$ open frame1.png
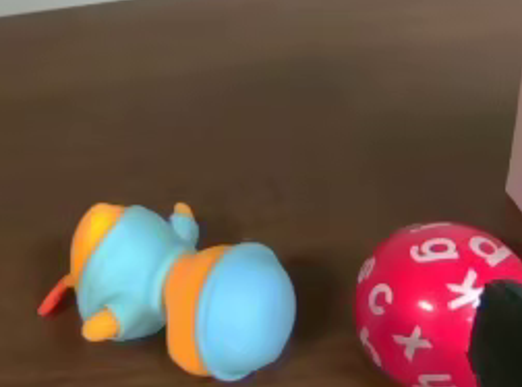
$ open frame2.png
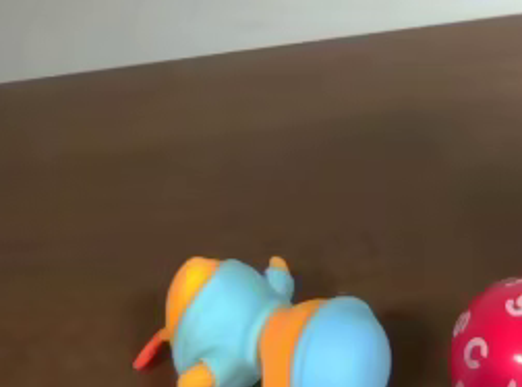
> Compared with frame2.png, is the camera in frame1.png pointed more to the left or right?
right
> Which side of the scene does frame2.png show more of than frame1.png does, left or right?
left
